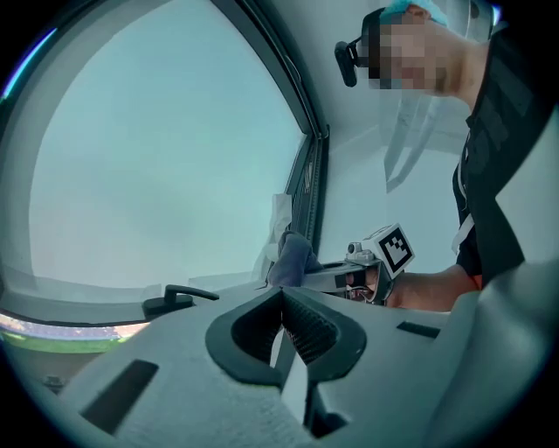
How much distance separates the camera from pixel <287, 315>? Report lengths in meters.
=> 0.091 m or so.
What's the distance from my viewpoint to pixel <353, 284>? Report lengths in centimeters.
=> About 16.5 cm from the camera.
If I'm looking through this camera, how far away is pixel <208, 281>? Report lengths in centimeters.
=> 33.6 cm or so.
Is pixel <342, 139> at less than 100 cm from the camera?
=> yep
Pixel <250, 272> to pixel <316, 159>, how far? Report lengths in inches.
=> Straight line: 22.6 in.
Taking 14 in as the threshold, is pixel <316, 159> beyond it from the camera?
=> yep
